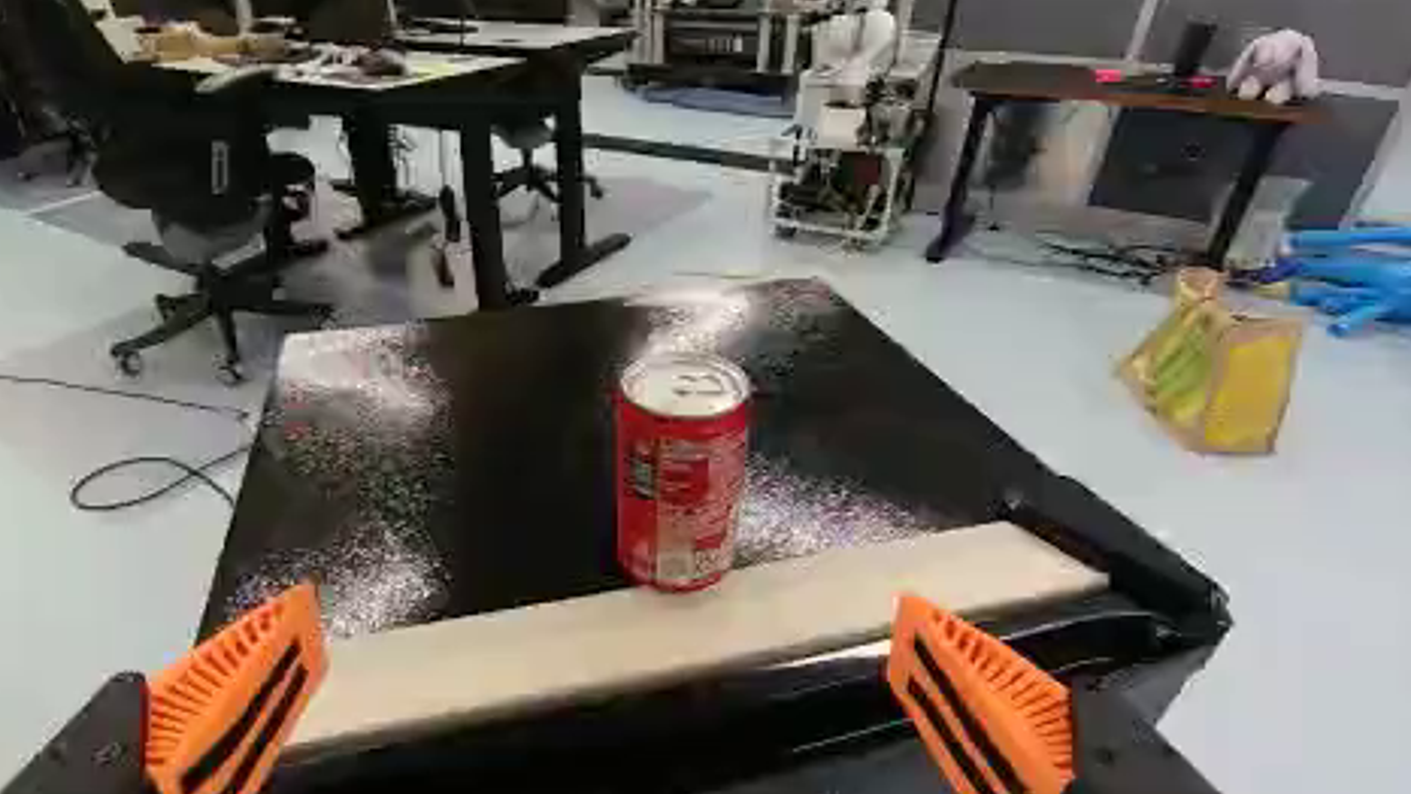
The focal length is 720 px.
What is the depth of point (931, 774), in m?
0.339
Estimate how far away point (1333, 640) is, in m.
1.314
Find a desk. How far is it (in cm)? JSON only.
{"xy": [1061, 83], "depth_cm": 254.2}
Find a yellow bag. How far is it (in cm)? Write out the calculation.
Pixel: (1245, 386)
Edges: (1149, 331), (1286, 409)
Size in the image = √((1286 - 1149)² + (409 - 331)²) = 158 px
Actual size ≈ 39.3 cm
Distance from the camera = focal length · actual size / size in the image = 720 · 39.3 / 158 = 179.1 cm
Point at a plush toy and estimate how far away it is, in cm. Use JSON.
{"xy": [1276, 68], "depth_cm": 221.1}
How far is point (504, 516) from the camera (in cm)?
41.2
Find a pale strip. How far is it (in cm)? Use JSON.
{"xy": [485, 665], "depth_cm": 31.8}
